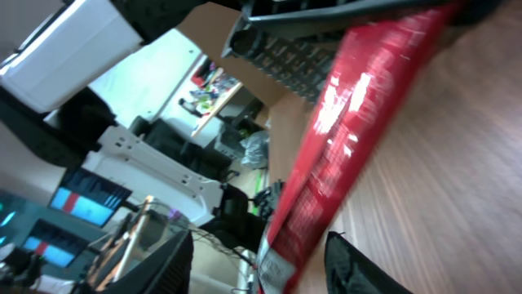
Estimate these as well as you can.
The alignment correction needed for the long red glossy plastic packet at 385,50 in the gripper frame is 3.6 centimetres to the right and 6.5 centimetres up.
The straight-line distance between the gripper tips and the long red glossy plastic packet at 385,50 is 7.4 centimetres.
